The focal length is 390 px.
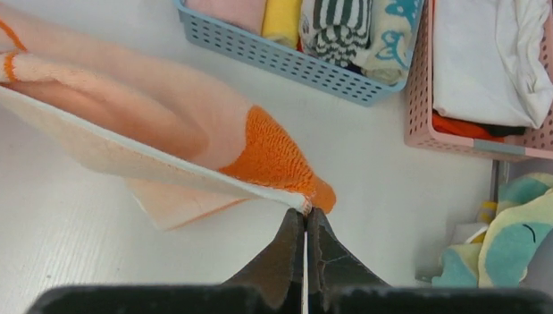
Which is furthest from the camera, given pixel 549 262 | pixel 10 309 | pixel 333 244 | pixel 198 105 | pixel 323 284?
pixel 549 262

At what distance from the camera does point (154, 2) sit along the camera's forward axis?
535 millimetres

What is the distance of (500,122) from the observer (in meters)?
0.521

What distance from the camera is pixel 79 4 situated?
517mm

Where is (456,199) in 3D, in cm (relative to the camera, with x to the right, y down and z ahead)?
(26.1, 6.2, 53.7)

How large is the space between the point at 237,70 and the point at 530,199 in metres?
0.430

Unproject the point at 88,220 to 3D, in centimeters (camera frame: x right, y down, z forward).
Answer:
(-21.2, 7.3, 45.5)

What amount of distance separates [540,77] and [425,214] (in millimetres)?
252

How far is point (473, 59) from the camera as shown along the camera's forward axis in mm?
518

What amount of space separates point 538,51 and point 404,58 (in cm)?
25.6

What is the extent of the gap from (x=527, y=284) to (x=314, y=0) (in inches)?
18.79

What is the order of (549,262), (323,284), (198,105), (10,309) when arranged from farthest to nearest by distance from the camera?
(549,262) > (10,309) > (198,105) > (323,284)

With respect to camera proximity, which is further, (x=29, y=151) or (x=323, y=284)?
(x=29, y=151)

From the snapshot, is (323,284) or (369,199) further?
(369,199)

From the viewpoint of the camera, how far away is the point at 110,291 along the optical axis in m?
0.035

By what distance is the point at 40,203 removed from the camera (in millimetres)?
452

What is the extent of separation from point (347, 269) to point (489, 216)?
51.9 centimetres

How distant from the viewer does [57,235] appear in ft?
1.464

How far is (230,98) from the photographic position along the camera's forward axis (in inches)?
11.44

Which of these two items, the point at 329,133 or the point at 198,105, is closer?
the point at 198,105

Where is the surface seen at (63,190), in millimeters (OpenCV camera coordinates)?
(-240, 39, 459)

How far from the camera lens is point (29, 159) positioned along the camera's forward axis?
1.514 ft

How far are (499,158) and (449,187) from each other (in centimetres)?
9.2
